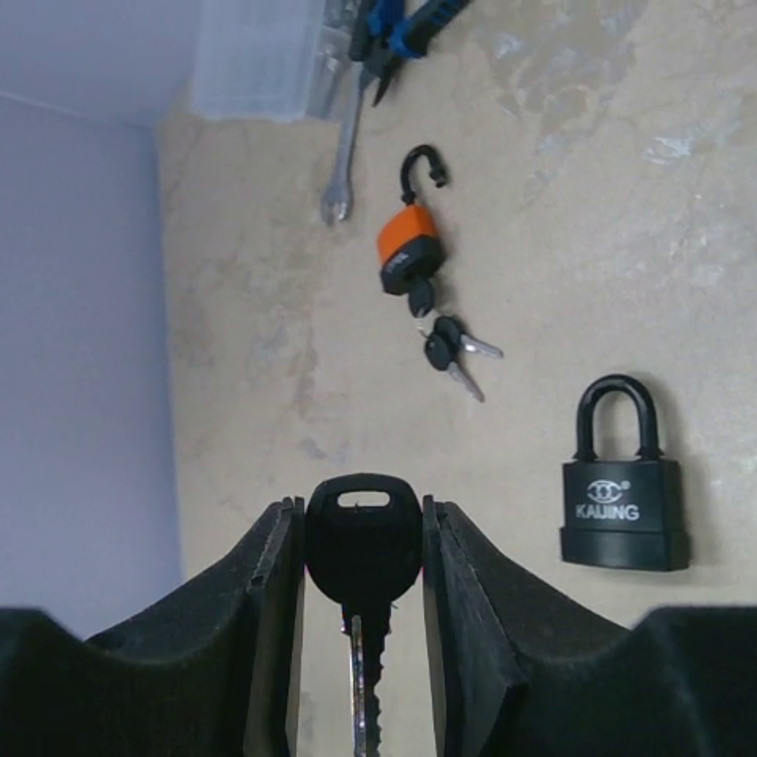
How far is it from the black padlock at column 622, row 532 over to the key at column 361, row 536?
A. 19.6 cm
B. 36.1 cm
A. 19.6 cm
Check whether the width of the black padlock is under 3 cm.
A. No
B. Yes
A. No
Whats the length of the black padlock
A. 4.3 cm
B. 8.7 cm
C. 2.1 cm
D. 17.6 cm
B. 8.7 cm
